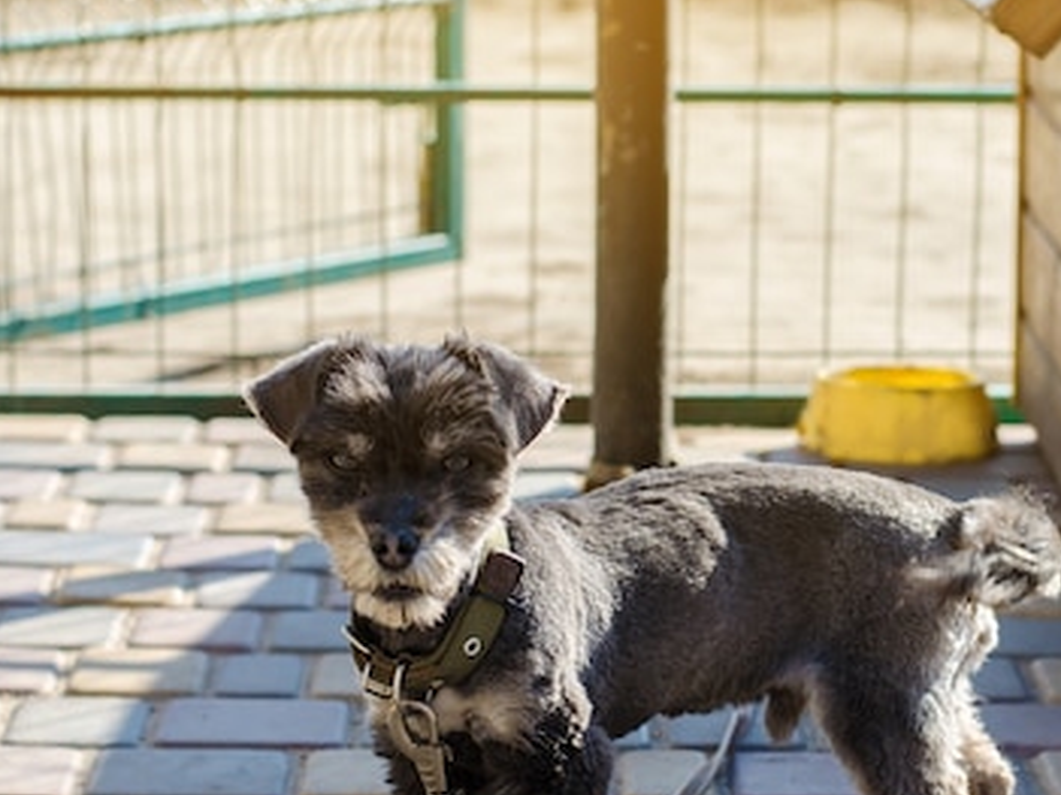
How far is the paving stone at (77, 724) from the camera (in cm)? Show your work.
Endpoints: (12, 721), (146, 723)
Actual span ≈ 26.3 cm
Apparent span = √((146 − 12)² + (723 − 721)²) = 134 px
Focal length ≈ 2990 px
Distance from the camera = focal length × actual span / apparent span = 2990 × 26.3 / 134 = 586.8 cm
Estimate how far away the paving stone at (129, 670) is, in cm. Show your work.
Endpoints: (70, 673), (206, 673)
Actual span ≈ 28.0 cm
Apparent span = 206 − 70 = 136 px
Distance from the camera = focal length × actual span / apparent span = 2990 × 28.0 / 136 = 615.6 cm
